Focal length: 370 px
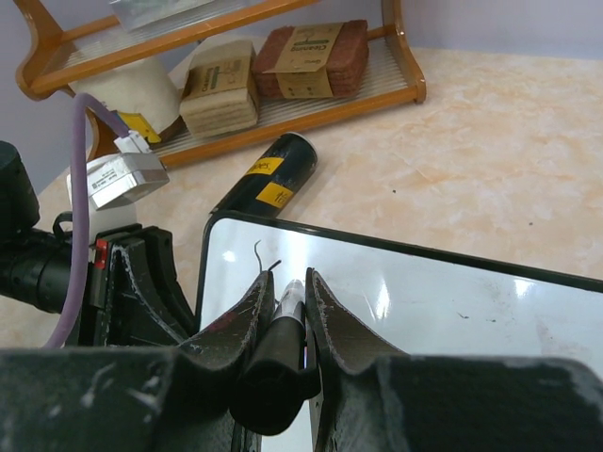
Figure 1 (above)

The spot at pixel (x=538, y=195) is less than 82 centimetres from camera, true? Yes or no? Yes.
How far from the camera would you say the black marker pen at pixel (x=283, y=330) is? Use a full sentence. The distance from the camera to the black marker pen at pixel (x=283, y=330) is 9.1 centimetres.
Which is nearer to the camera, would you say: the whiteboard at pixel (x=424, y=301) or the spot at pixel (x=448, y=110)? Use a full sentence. Comparing the whiteboard at pixel (x=424, y=301) with the spot at pixel (x=448, y=110), the nearer to the camera is the whiteboard at pixel (x=424, y=301).
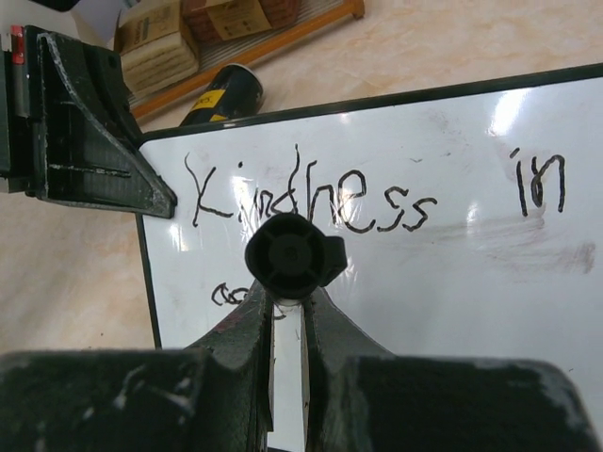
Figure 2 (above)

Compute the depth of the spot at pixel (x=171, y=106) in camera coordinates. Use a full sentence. The camera's distance to the spot at pixel (x=171, y=106) comes out to 51.2 centimetres.
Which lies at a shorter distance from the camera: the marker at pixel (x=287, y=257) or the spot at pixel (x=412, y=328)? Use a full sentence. When the marker at pixel (x=287, y=257) and the spot at pixel (x=412, y=328) are compared by distance to the camera, the closer is the marker at pixel (x=287, y=257).
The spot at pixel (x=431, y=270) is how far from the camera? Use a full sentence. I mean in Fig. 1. The depth at the spot at pixel (x=431, y=270) is 19.8 centimetres.
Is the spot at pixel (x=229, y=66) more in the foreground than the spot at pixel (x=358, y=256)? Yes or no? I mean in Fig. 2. No.
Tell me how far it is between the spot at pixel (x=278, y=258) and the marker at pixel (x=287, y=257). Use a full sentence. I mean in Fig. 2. In the real scene, the spot at pixel (x=278, y=258) and the marker at pixel (x=287, y=257) are separated by 0.2 centimetres, point to point.
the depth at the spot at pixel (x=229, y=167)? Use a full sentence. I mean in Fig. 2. In camera coordinates, the spot at pixel (x=229, y=167) has a depth of 21.4 centimetres.
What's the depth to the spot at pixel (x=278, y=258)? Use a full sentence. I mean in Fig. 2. The distance between the lens and the spot at pixel (x=278, y=258) is 8.2 centimetres.
